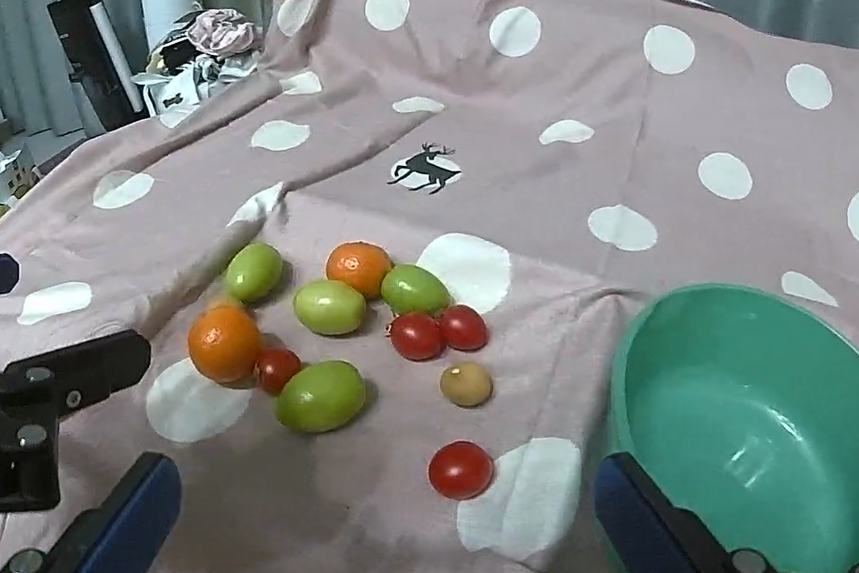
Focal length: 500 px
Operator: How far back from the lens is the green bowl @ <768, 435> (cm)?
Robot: 24.8 cm
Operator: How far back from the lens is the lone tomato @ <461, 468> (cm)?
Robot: 23.0 cm
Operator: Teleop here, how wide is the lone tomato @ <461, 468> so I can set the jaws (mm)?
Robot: 31 mm
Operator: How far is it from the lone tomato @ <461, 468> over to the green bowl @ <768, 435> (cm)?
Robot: 21.3 cm
